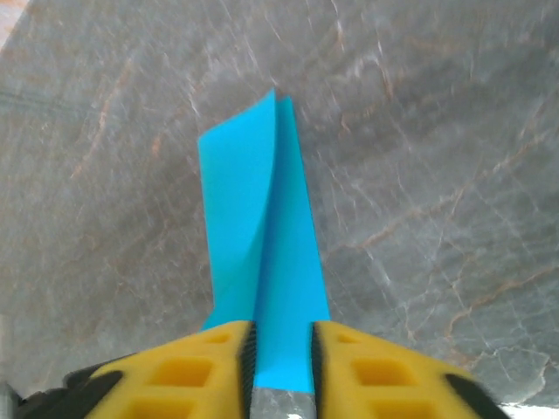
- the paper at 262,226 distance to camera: 23.5cm
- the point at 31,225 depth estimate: 51.1cm
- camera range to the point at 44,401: 15.9cm
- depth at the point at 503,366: 15.3cm
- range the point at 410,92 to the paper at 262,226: 12.3cm
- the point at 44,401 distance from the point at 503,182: 23.5cm
